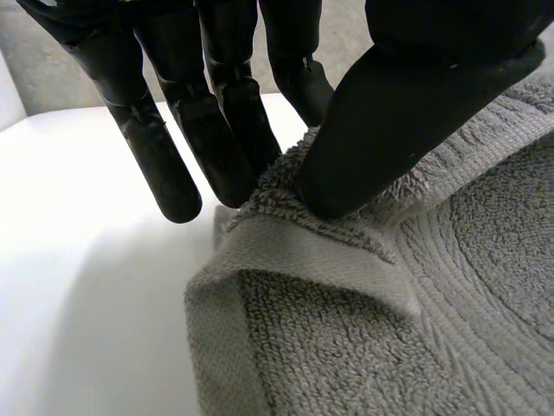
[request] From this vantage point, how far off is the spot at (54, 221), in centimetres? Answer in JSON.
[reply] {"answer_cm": 22.6}
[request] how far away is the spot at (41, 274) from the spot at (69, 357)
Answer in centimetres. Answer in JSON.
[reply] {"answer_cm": 6.7}
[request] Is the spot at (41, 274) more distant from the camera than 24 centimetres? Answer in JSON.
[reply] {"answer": false}
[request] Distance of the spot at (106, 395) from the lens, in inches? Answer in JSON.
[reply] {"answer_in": 4.6}
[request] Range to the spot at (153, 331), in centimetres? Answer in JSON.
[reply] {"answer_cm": 13.9}
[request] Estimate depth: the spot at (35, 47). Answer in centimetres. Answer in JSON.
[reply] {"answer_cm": 48.5}
